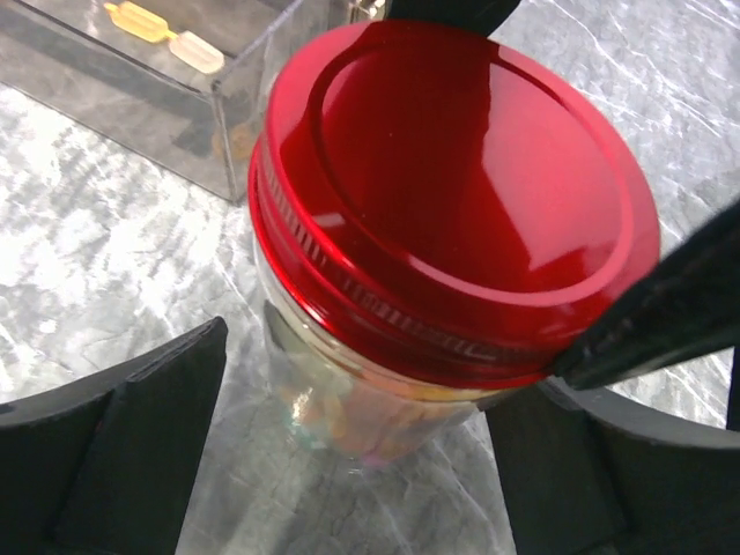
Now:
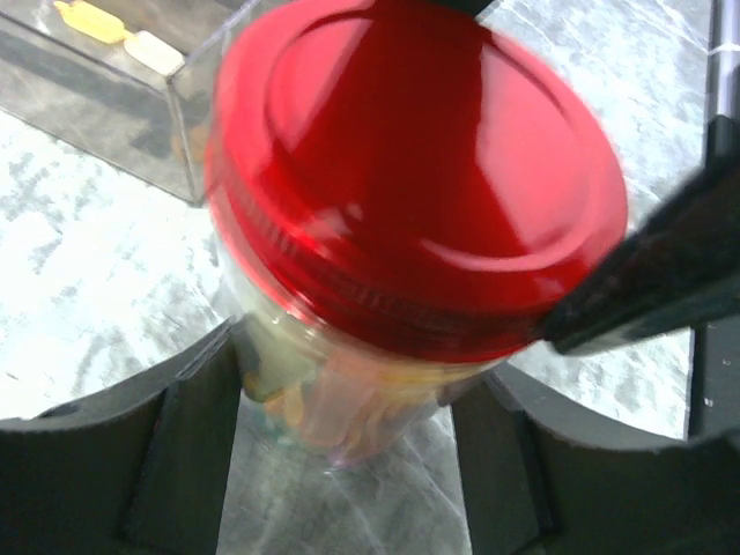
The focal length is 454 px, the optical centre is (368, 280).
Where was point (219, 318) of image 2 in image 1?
[255, 316]
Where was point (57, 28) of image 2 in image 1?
[105, 29]
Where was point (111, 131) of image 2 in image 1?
[155, 130]
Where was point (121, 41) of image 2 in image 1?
[165, 40]
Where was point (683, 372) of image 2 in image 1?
[725, 385]
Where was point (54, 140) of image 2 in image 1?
[103, 139]
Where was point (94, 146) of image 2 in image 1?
[139, 145]
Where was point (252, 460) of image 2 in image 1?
[285, 455]
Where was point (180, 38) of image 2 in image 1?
[222, 38]
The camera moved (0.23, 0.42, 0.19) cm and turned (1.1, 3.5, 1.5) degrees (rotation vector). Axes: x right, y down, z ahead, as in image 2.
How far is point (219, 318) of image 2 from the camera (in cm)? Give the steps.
Same point in image 1: (255, 316)
Lens distortion: small
With the camera's turn undone = (255, 316) rotated by (-1.1, -3.5, -1.5) degrees = (226, 329)
Parallax in y = 329 - 318 = 11 px
Pixels from centre = 329 - 280 = 49 px
Depth = (focal length · move down - pixels from centre · move ahead) / parallax = (454 · 0.42 - 49 · 0.19) / 11 = (190.68 - 9.31) / 11 = 181.37 / 11 = 16.5 cm
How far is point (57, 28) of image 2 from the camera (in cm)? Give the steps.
Same point in image 1: (105, 29)
Lens distortion: small
With the camera's turn undone = (105, 29) rotated by (-1.1, -3.5, -1.5) degrees = (63, 38)
Parallax in y = 38 - 28 = 10 px
Pixels from centre = 38 - 280 = -242 px
Depth = (focal length · move down - pixels from centre · move ahead) / parallax = (454 · 0.42 - (-242) · 0.19) / 10 = (190.68 - (-45.98)) / 10 = 236.66 / 10 = 23.7 cm
